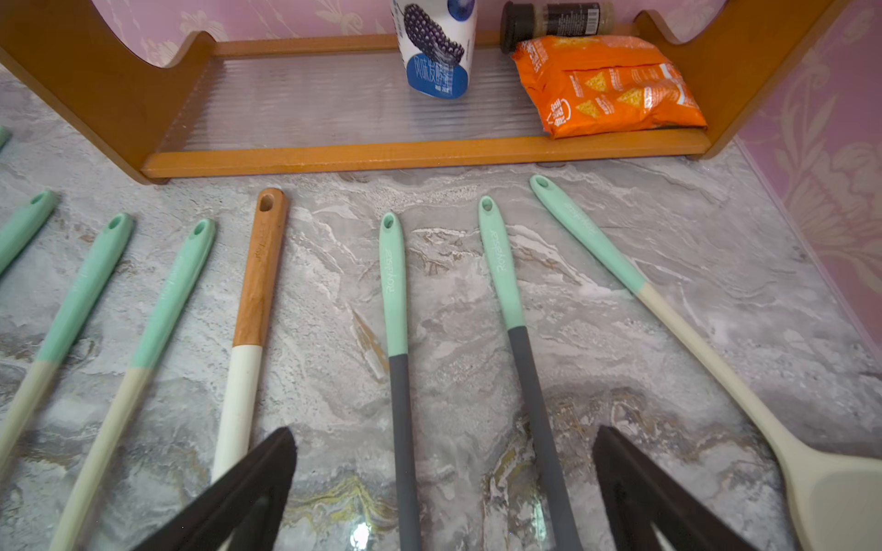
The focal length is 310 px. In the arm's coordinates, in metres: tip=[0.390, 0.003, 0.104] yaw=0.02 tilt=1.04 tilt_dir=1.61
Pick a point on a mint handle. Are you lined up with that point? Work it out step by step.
Mint handle: pixel (494, 234)
Going straight down, the gripper lands at: (447, 464)
Gap right in the picture ≈ 0.035 m
Gap up in the picture ≈ 0.137 m
Picture right, in the arm's axes = (cos(yaw), sin(yaw)) = (cos(0.02), sin(0.02)) = (1.000, 0.020)
Picture up, in the arm's axes = (-sin(yaw), cos(yaw)) = (-0.020, 1.000)
Move = gap right × picture right + gap up × picture up = 0.035 × (1.000, 0.020) + 0.137 × (-0.020, 1.000) = (0.032, 0.138) m
Goal = tip + move = (0.390, 0.003) + (0.032, 0.138) = (0.422, 0.141) m
Distance to move = √(0.032² + 0.138²) = 0.142 m
Lined up (within 0.02 m)? 0.142 ≥ 0.02, so no
